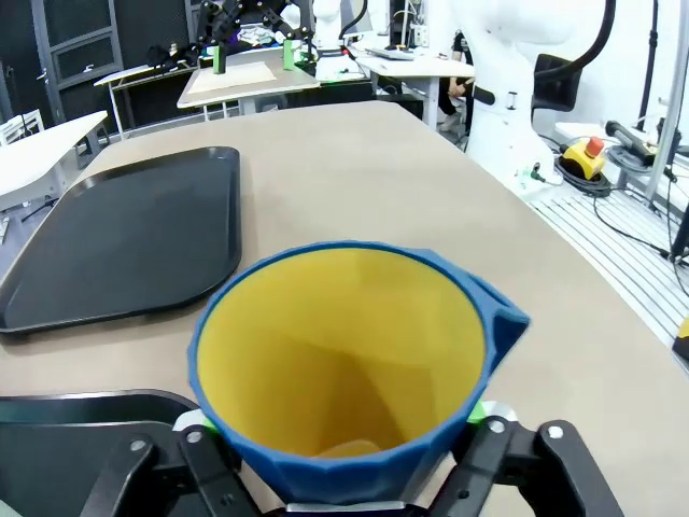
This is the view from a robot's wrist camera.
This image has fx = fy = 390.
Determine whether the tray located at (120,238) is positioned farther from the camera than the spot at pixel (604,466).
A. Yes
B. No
A

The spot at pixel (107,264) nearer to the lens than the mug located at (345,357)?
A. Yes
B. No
B

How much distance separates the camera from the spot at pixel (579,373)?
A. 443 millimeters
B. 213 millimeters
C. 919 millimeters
B

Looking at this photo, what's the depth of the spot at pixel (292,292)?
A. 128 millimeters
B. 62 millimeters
A

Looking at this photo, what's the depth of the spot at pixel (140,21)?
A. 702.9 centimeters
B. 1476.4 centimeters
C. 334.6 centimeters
C

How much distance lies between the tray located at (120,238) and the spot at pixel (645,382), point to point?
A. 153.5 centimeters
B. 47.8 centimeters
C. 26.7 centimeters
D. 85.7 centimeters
B

